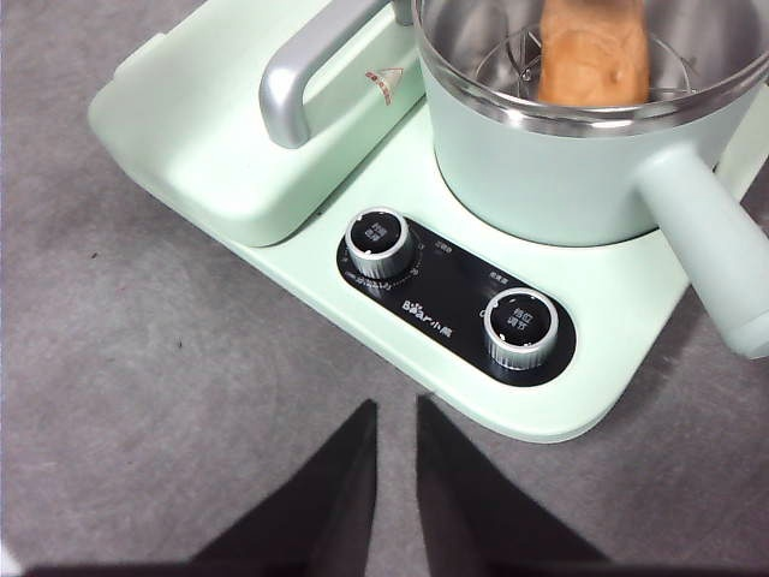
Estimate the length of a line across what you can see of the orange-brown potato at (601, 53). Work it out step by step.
Real size ~ 4.7 cm
Edges: (541, 53), (649, 53)
Size in the image = 649 - 541 = 108 px
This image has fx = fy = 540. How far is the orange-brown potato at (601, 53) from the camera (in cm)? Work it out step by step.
Depth = focal length * real size / size in the image = 540 * 4.7 / 108 = 23.5 cm
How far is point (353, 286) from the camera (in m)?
0.29
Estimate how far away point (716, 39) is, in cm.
25.9
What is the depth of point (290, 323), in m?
0.35
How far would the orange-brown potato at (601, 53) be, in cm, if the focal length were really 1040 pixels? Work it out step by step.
Depth = focal length * real size / size in the image = 1040 * 4.7 / 108 = 45.3 cm
